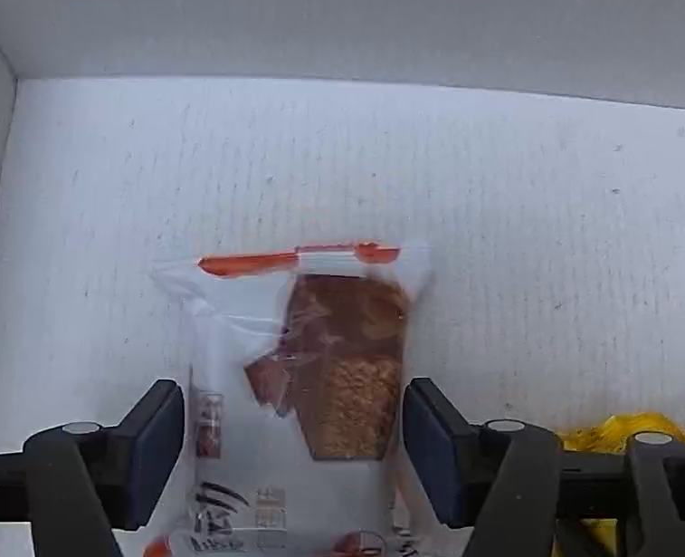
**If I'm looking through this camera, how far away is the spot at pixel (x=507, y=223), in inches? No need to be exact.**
Maybe 8 inches.

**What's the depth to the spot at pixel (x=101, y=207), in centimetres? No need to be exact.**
Around 19 centimetres.

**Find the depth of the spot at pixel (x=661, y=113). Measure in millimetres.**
Depth: 215 millimetres.

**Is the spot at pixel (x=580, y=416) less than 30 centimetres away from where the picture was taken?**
Yes

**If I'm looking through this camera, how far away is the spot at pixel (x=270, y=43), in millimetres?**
Roughly 188 millimetres from the viewpoint.

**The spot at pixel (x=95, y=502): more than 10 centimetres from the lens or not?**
No

